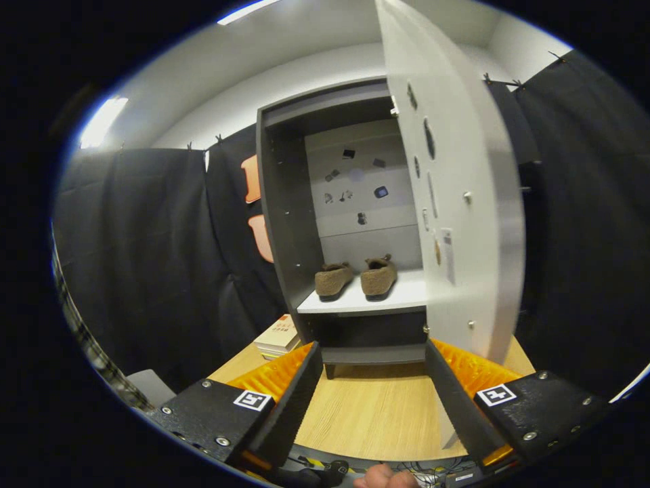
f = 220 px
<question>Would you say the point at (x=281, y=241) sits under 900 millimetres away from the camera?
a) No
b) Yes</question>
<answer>b</answer>
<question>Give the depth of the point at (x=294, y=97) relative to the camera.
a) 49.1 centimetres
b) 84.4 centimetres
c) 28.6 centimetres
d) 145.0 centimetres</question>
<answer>a</answer>
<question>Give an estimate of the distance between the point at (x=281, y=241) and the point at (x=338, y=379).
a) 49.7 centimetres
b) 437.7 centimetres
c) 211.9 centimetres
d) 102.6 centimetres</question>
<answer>a</answer>
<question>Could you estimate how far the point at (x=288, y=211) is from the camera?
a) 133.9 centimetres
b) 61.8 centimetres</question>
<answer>b</answer>
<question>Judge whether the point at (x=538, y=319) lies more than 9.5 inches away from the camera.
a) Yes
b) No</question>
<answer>a</answer>
